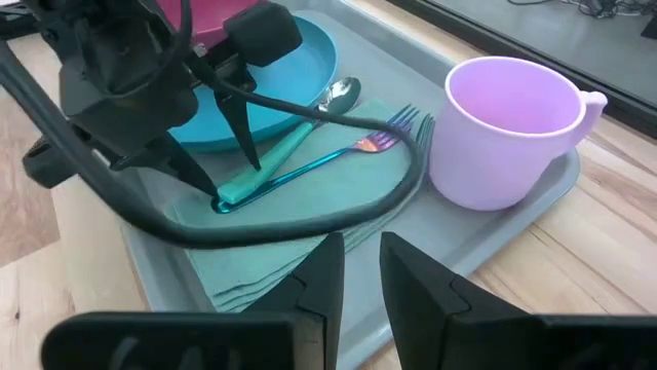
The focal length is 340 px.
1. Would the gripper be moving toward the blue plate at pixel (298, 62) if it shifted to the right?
No.
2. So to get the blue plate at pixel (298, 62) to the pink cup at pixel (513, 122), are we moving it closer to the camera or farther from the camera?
closer
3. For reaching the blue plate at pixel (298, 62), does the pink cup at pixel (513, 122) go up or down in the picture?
up
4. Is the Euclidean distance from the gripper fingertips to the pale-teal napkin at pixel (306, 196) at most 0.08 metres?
No.
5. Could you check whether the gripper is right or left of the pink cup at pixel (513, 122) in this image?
left
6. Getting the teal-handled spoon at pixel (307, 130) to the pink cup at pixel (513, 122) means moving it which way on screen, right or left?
right
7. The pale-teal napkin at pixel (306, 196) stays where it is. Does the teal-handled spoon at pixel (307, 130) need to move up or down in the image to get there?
down
